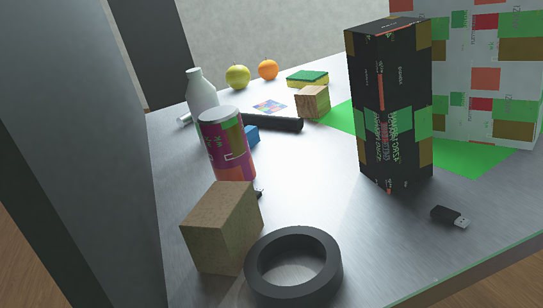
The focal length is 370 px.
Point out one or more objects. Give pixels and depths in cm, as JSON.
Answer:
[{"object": "box", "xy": [223, 227], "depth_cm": 39.0}, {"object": "sponge", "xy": [307, 79], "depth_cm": 91.4}, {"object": "cube", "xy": [312, 101], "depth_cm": 74.0}, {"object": "can", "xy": [226, 144], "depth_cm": 54.1}]

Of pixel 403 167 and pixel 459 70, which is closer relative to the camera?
pixel 403 167

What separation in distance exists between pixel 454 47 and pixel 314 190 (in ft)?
0.914

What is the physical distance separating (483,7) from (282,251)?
39.5cm

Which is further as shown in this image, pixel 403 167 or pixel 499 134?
pixel 499 134

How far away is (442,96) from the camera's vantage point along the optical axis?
552 mm

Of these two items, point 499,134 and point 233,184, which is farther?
point 499,134

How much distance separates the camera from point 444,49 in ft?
1.701

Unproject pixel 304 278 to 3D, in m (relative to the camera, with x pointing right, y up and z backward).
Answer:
(0.036, -0.133, -0.396)

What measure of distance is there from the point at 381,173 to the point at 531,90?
0.217 m

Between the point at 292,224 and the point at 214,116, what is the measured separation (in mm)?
193

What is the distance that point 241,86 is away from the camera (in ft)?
3.385

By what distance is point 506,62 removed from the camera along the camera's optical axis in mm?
476

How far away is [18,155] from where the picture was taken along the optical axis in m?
0.181

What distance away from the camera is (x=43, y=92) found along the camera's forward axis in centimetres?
24.7

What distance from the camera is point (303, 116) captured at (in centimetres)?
77.3

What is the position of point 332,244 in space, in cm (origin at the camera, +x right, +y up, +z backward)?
(6.5, -9.8, -39.8)

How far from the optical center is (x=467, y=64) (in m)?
0.508
